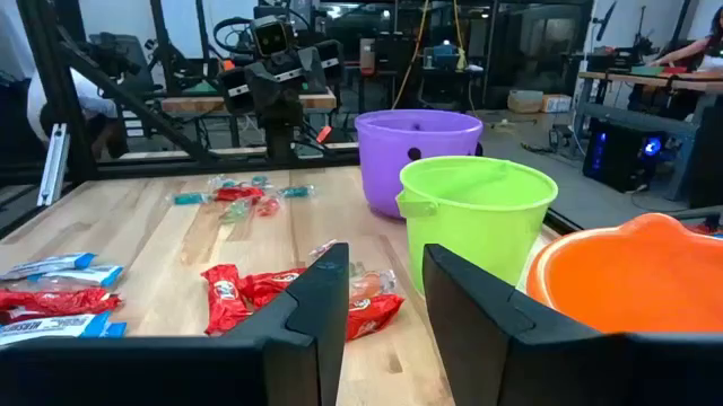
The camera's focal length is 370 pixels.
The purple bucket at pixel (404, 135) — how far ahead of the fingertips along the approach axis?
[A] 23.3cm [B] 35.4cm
B
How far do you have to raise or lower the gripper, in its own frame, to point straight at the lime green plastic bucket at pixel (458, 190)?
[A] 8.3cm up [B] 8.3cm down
B
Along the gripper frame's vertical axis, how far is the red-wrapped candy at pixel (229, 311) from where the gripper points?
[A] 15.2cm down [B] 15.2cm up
A
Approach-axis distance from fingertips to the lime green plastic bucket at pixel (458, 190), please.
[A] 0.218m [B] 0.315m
B
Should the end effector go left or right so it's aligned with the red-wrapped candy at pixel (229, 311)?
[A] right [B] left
B
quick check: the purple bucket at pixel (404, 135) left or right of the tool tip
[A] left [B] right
B
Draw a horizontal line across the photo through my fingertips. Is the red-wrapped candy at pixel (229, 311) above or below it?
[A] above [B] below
B
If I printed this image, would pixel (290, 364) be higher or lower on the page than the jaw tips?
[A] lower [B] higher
A
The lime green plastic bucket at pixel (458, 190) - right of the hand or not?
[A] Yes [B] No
A
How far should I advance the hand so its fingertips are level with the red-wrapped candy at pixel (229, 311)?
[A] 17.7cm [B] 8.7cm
A
